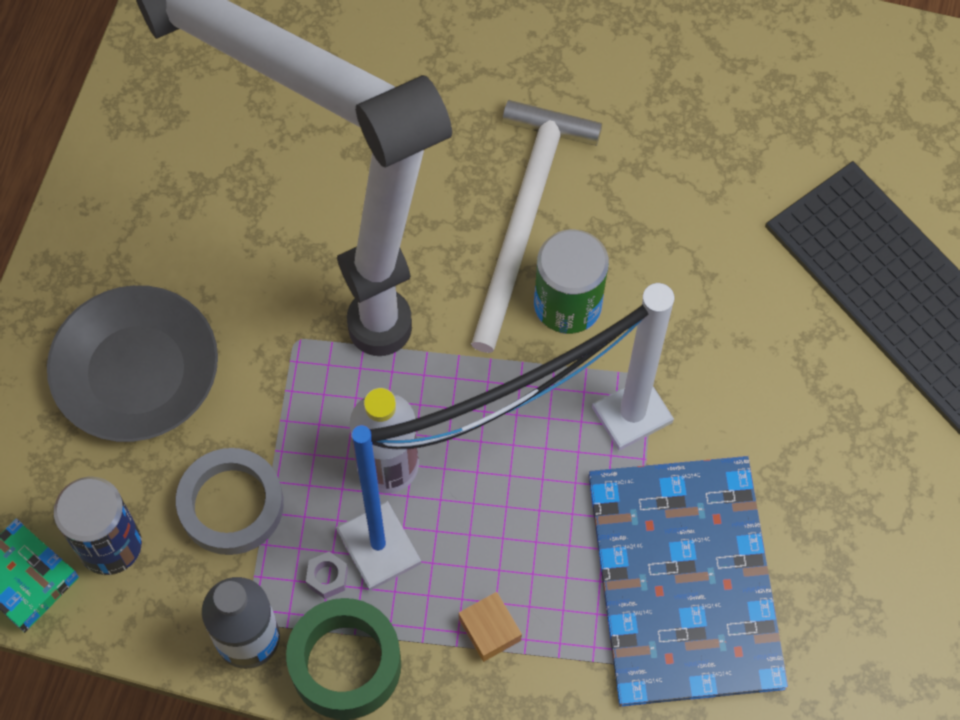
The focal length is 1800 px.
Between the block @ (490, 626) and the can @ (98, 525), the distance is 40 centimetres.
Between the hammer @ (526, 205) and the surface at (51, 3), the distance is 149 centimetres.
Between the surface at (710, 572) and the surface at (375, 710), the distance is 36 centimetres.
